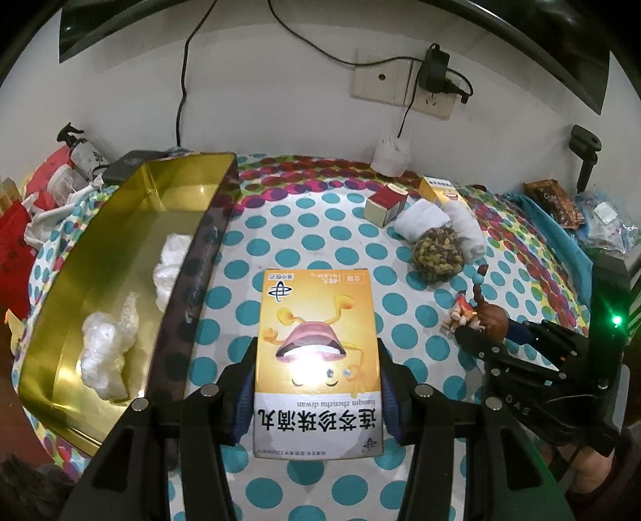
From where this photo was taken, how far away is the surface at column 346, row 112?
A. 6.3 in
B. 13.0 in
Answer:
B. 13.0 in
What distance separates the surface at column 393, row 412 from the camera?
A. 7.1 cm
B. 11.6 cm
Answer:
A. 7.1 cm
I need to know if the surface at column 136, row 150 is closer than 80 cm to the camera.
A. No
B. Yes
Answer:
B. Yes
